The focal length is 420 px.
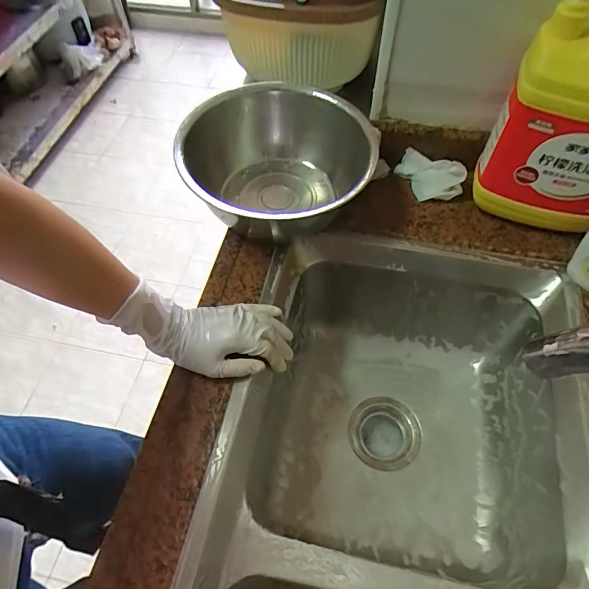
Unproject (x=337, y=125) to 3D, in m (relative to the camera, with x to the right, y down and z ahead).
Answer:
(0.062, -0.243, 0.606)

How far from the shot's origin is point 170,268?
5.573ft

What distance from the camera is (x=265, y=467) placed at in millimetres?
557

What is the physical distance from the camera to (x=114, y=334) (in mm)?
1420

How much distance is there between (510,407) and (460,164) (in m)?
0.354

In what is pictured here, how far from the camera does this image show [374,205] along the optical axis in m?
0.616

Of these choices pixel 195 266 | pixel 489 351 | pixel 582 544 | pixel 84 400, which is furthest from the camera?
pixel 195 266

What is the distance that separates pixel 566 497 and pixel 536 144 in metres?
0.384

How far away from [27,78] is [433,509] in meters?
2.825

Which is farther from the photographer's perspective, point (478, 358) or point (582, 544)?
point (478, 358)

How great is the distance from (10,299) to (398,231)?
1.503 metres

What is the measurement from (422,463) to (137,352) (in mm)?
1044

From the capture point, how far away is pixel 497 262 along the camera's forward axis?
572mm

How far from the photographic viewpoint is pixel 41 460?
0.540 m

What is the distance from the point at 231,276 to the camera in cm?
57.0

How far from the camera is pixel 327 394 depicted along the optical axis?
27.11 inches

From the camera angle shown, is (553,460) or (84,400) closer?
(553,460)

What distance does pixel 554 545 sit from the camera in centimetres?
43.7

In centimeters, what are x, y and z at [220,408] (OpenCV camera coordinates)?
(-8.3, 12.8, 47.4)

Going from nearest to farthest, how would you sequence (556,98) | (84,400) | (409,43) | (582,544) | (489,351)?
(582,544) < (556,98) < (409,43) < (489,351) < (84,400)

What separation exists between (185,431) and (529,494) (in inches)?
16.03

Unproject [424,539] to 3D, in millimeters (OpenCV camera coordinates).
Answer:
(176, 334, 576)

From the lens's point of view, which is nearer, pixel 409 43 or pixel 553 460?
pixel 553 460
